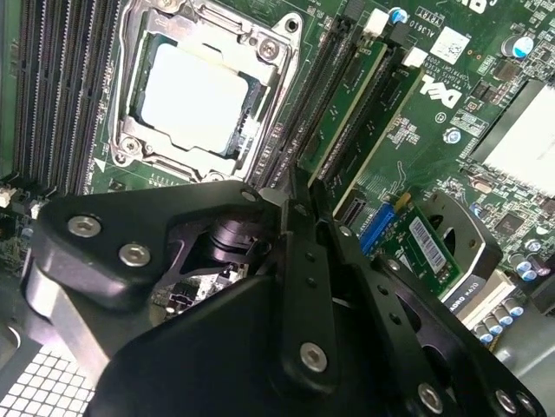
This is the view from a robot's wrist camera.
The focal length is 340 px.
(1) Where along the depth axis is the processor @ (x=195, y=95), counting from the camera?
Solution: 0.159 metres
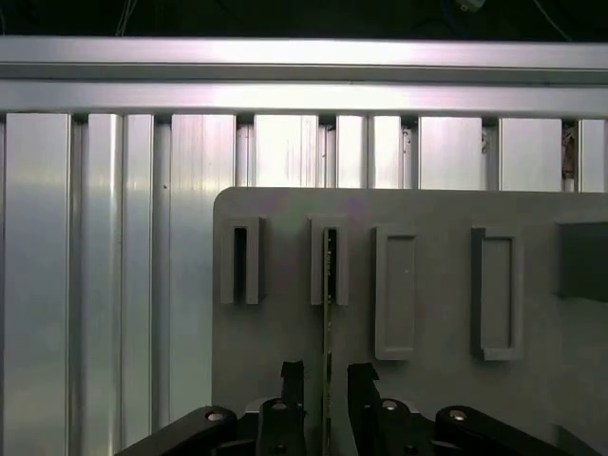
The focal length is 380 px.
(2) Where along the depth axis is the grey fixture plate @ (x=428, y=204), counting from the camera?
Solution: 0.171 metres
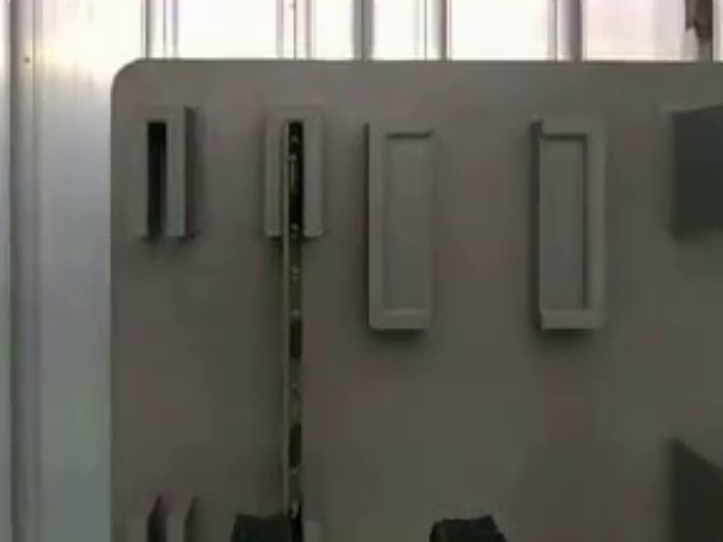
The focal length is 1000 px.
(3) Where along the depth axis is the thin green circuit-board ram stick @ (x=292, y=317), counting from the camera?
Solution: 0.282 metres
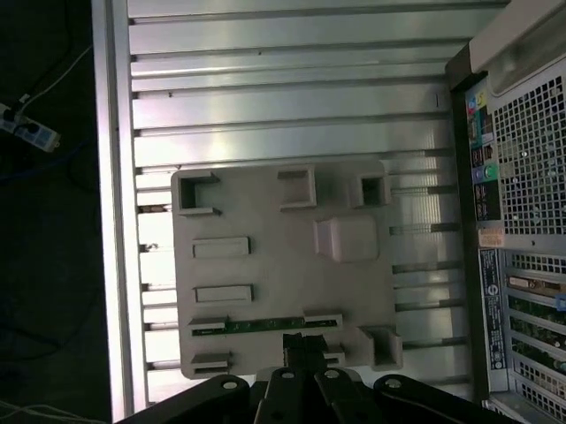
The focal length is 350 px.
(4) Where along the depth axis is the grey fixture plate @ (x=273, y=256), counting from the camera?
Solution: 0.348 metres
